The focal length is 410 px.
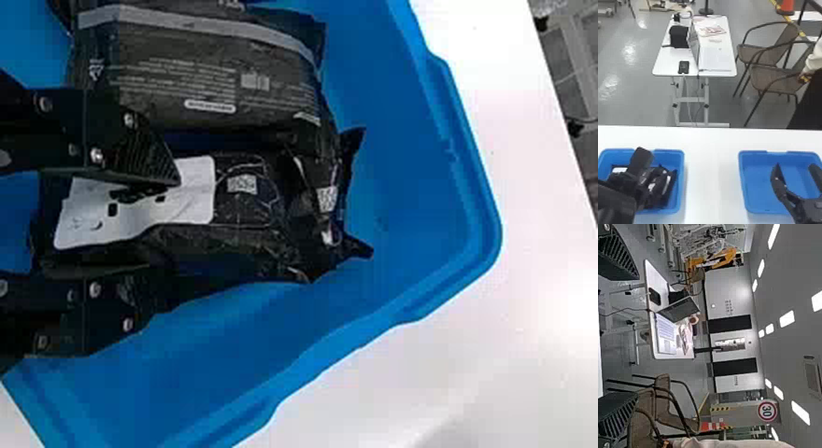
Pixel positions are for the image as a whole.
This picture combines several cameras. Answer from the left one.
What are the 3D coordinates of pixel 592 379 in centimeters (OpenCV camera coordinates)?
(27.8, 14.8, 37.3)

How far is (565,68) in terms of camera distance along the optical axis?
4.713ft

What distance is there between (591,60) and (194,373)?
1.116 metres

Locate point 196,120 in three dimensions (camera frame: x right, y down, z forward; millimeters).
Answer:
(-47, -48, 189)

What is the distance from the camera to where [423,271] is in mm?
227

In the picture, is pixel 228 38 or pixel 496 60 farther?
pixel 496 60

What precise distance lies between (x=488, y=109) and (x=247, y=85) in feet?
0.739

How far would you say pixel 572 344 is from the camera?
36.3 centimetres

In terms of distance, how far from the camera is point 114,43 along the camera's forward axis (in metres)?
0.173

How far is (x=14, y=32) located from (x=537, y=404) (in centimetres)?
45.7

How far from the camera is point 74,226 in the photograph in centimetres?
15.3

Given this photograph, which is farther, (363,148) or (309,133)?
(363,148)

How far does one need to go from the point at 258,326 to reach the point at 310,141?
11.0cm

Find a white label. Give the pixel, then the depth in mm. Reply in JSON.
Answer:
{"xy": [191, 201], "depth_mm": 176}

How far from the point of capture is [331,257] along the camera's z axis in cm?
21.9

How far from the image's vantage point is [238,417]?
182mm

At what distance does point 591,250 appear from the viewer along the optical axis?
0.374 meters

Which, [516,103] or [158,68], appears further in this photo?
[516,103]
